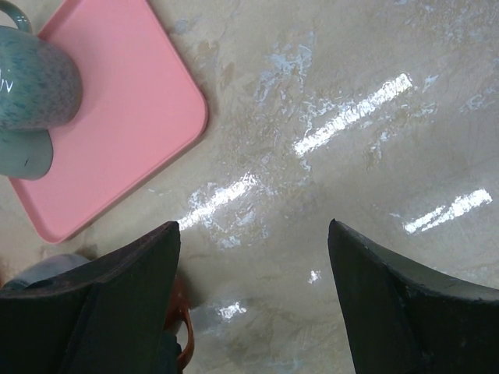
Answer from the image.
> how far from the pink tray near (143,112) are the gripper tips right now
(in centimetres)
The distance separating the pink tray near (143,112) from the fingertips is 25.1 cm.
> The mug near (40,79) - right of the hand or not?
no
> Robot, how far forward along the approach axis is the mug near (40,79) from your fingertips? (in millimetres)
To be level with the mug near (40,79), the gripper must still advance 203 mm.
